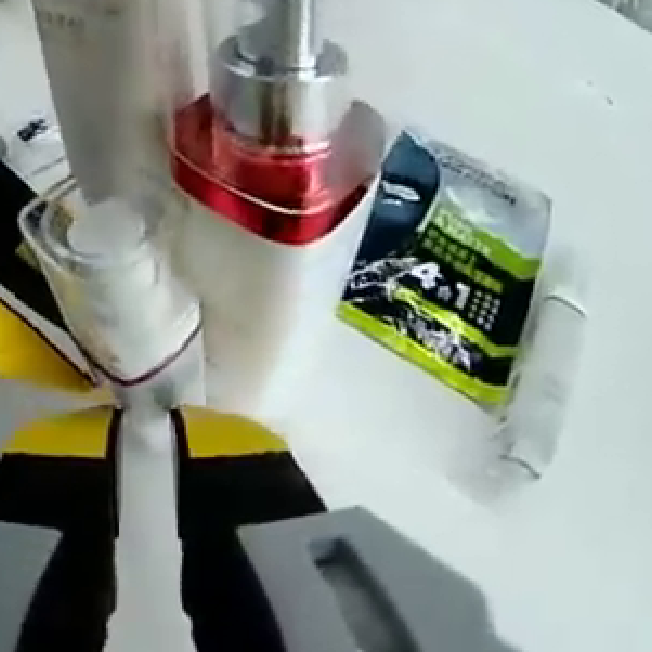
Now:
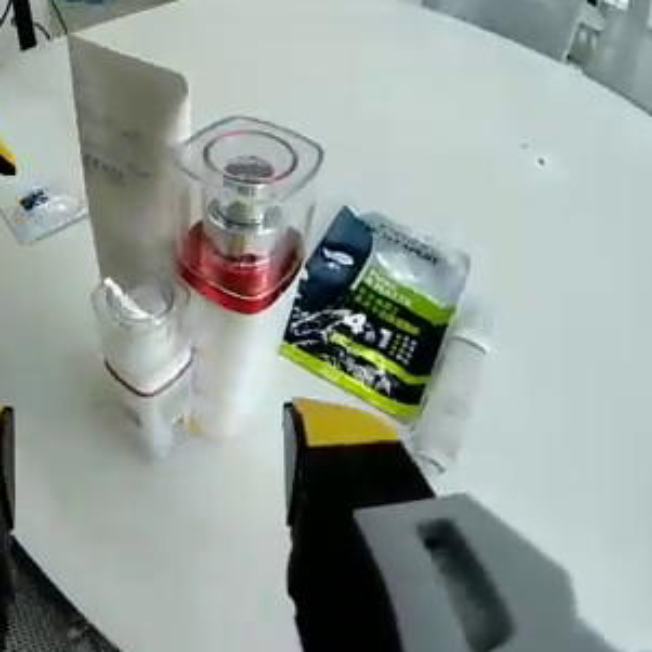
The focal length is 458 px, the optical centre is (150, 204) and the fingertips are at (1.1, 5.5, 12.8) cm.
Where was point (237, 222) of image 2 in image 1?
[272, 62]
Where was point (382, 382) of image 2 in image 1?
[460, 354]
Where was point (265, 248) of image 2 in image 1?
[320, 124]
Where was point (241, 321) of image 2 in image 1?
[285, 256]
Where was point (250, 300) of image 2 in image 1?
[300, 215]
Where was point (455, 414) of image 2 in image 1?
[552, 398]
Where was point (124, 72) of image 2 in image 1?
out of view
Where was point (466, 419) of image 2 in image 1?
[565, 404]
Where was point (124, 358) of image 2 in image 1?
[91, 324]
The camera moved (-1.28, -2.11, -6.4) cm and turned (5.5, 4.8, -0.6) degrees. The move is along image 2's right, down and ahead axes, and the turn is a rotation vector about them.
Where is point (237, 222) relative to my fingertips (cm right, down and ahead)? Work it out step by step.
In image 1: (272, 62)
Lens distortion: small
Without the rotation = (272, 62) rotated by (-5.5, -4.8, 0.6) degrees = (230, 112)
Shift in y = 112 − 222 = -110 px
Pixels from centre = 112 − 204 = -92 px
Depth = (focal length × move down − pixels from centre × move ahead) / shift = (458 × (-2.11) − (-92) × (-6.4)) / (-110) = (-966.38 − 588.8) / (-110) = -1555.18 / (-110) = 14.1 cm
Right of the camera = (x − centre x) × depth / focal length = (237 − 150) × 14.1 / 458 = 2.7 cm
Down from the camera = (y − centre y) × depth / focal length = (222 − 204) × 14.1 / 458 = 0.6 cm
From the fingertips = (right, down, depth) − fingertips = (2.7, 0.6, 14.1) − (1.1, 5.5, 12.8) = (1.6, -4.9, 1.3) cm
Would the fingertips close on that exact spot? no
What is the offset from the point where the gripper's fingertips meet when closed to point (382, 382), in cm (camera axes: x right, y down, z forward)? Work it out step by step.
In image 1: (460, 354)
Lens distortion: too large to triangulate
Depth ≈ 23.1 cm
Right of the camera ≈ 13.8 cm
Down from the camera ≈ 10.6 cm
From the fingertips = (right, down, depth) − fingertips = (13.8, 10.6, 23.1) − (1.1, 5.5, 12.8) = (12.7, 5.1, 10.3) cm
Would the fingertips close on that exact spot? no
